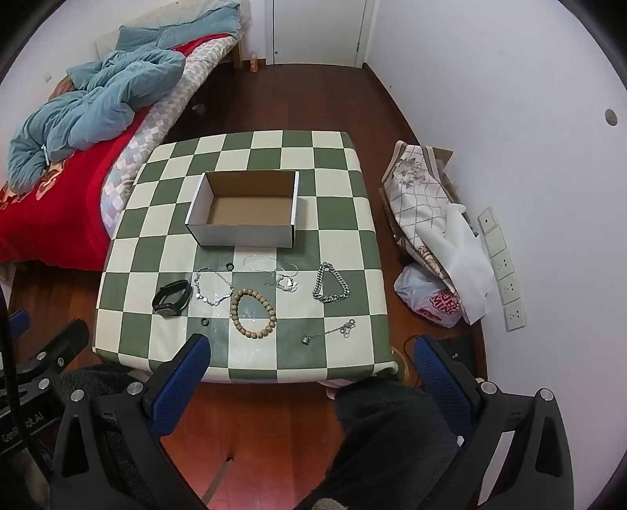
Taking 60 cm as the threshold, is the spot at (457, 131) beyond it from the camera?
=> Yep
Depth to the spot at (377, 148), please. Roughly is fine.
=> About 123 cm
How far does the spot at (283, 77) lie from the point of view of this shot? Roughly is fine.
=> About 158 cm
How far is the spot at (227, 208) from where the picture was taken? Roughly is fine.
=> About 45 cm
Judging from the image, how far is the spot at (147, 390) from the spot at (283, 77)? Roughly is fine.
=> About 225 cm
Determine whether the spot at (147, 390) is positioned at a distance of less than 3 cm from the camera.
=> Nope
